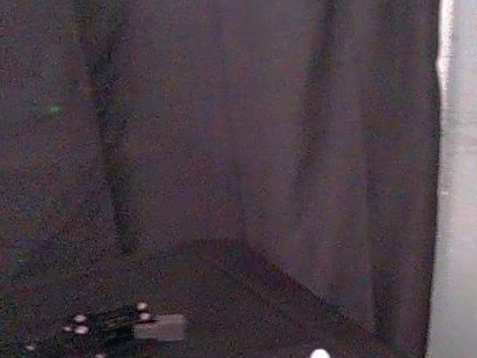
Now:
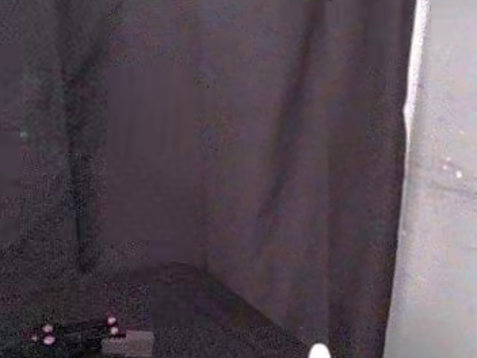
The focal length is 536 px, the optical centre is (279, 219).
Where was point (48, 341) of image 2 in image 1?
[80, 330]
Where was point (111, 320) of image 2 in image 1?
[142, 306]
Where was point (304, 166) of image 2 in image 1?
[336, 132]
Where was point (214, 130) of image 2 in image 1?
[242, 103]
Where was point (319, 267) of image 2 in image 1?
[359, 234]
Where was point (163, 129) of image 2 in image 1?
[190, 106]
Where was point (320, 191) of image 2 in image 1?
[355, 157]
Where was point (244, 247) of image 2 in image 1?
[281, 219]
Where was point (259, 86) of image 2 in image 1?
[284, 53]
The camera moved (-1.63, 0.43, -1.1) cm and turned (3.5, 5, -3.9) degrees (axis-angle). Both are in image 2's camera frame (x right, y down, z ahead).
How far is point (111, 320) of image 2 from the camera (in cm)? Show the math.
Same point in image 1: (142, 306)
Lens distortion: small
Corrected for the turn = (142, 306) rotated by (-3.5, -5, 3.9) degrees = (82, 331)
Disparity in x = 82 - 111 = -29 px
Pixels from centre = 82 - 279 = -197 px
Depth = (focal length * move right - pixels from centre * move ahead) / disparity = (536 * (-1.63) - (-197) * (-1.1)) / (-29) = (-873.68 - 216.7) / (-29) = -1090.38 / (-29) = 37.6 cm
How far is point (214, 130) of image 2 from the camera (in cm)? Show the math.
Same point in image 1: (242, 103)
Lens distortion: small
Corrected for the turn = (242, 103) rotated by (-3.5, -5, 3.9) degrees = (202, 132)
Disparity in x = 202 - 214 = -12 px
Pixels from centre = 202 - 279 = -77 px
Depth = (focal length * move right - pixels from centre * move ahead) / disparity = (536 * (-1.63) - (-77) * (-1.1)) / (-12) = (-873.68 - 84.7) / (-12) = -958.38 / (-12) = 79.9 cm
